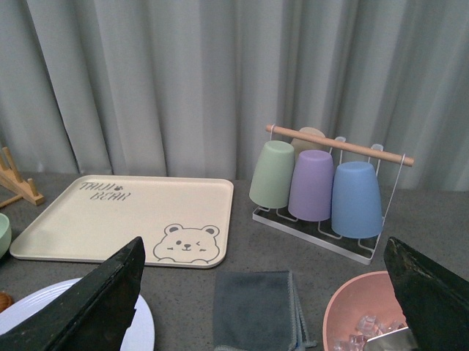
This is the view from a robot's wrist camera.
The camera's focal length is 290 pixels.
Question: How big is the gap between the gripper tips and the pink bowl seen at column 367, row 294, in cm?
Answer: about 31.9 cm

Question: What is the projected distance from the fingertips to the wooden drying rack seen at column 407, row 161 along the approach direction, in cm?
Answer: about 31.4 cm

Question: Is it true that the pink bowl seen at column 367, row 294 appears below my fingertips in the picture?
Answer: yes

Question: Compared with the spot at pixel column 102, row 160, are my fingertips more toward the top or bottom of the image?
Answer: bottom

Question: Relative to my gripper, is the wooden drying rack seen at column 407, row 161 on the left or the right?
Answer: right

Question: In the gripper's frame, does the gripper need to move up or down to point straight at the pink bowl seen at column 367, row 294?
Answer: down

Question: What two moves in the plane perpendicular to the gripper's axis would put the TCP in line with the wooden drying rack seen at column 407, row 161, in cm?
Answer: 25.0 cm right / 12.4 cm down

